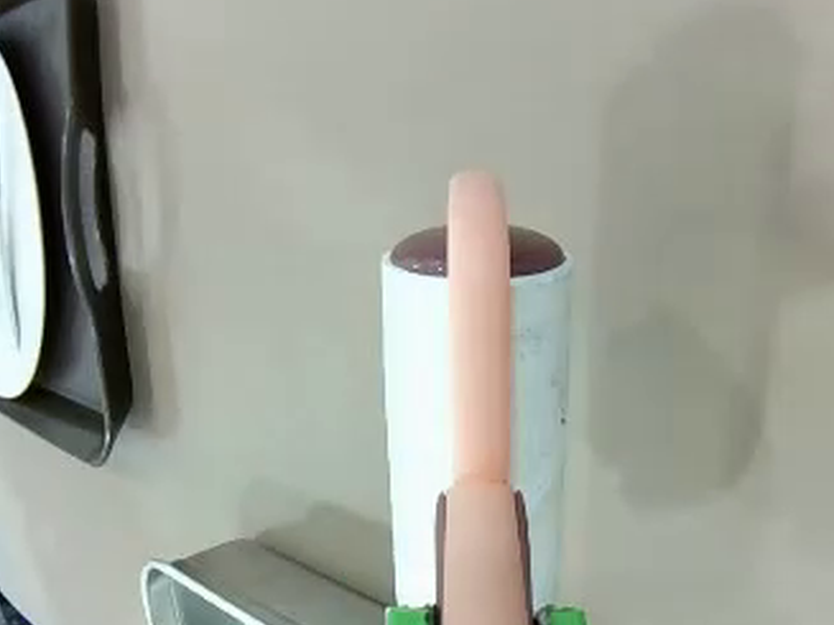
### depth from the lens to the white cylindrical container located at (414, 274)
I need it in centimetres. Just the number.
18.3

